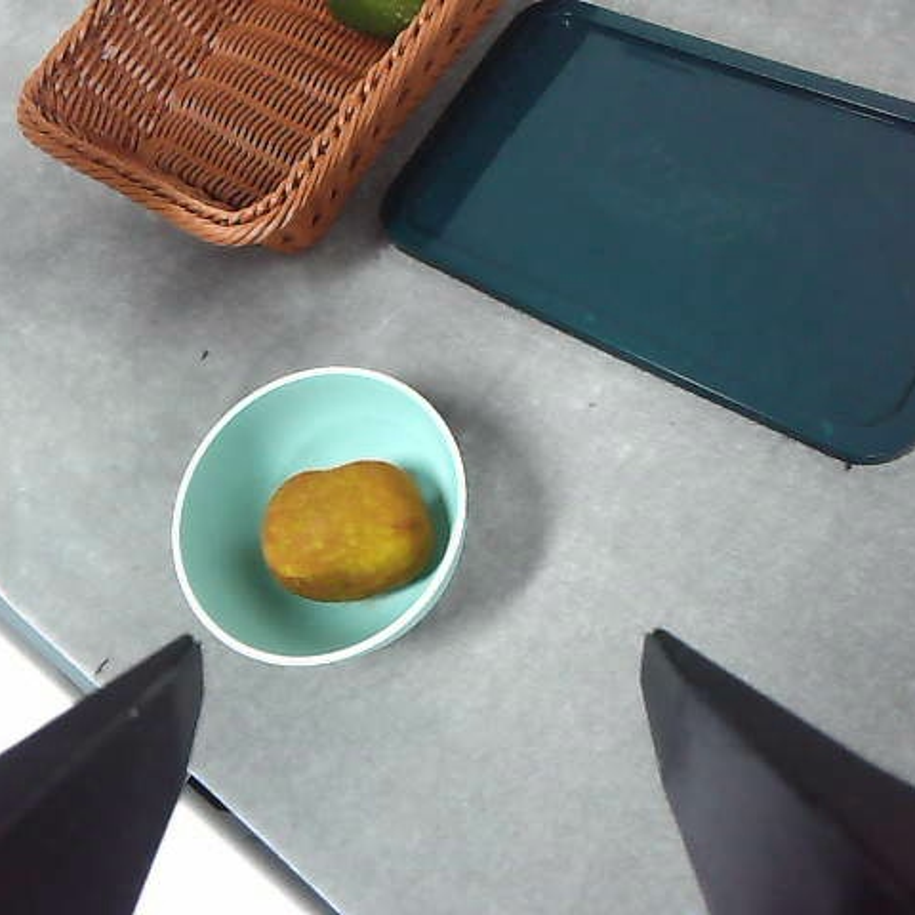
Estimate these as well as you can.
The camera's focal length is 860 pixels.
Input: Distance from the end of the fingers to the wicker basket at pixel x=235, y=115, please.
Output: 43.5 centimeters.
Input: Which one's closer to my fingers, the fruit at pixel x=349, y=534 or the teal-green bowl at pixel x=319, y=418?
Output: The fruit is nearest.
